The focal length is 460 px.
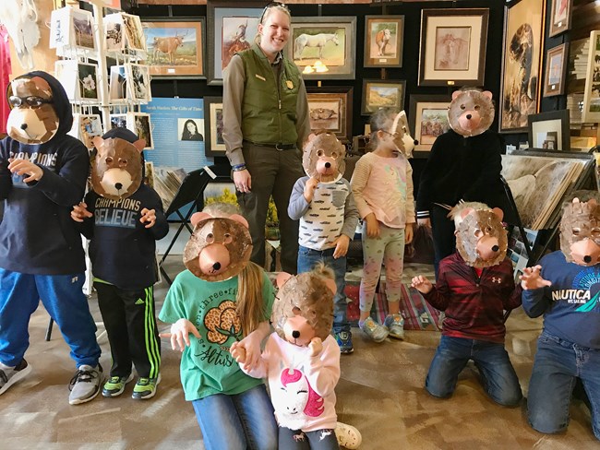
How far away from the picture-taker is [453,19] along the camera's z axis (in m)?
3.80

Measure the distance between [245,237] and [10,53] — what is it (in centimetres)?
276

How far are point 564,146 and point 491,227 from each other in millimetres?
1296

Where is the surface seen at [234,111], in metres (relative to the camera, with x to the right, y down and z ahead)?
(-0.32, -0.55, 2.22)

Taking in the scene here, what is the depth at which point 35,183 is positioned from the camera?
1.57 m

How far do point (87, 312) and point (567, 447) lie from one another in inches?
71.3

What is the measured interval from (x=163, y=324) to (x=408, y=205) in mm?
1442

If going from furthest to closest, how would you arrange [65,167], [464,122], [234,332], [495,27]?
[495,27] → [464,122] → [65,167] → [234,332]

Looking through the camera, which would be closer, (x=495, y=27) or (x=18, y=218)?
(x=18, y=218)

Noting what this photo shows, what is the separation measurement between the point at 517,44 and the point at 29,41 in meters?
3.38

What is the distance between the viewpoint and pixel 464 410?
68.0 inches

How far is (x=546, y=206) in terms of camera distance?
95.3 inches

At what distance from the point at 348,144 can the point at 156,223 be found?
2.61 meters

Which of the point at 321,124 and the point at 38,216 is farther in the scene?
the point at 321,124

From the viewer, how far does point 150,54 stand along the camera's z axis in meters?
3.94

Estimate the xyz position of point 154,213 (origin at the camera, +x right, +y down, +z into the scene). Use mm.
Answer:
(-528, -42, 1672)

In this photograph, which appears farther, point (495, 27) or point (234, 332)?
point (495, 27)

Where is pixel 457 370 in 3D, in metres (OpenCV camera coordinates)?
(0.63, 0.58, 1.85)

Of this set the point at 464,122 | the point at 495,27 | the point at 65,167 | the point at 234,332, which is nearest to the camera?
the point at 234,332

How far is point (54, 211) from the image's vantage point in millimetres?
1706

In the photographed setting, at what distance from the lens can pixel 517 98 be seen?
11.5ft

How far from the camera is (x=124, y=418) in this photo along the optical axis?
1.66 metres

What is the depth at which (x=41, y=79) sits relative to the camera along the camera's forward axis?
5.34ft
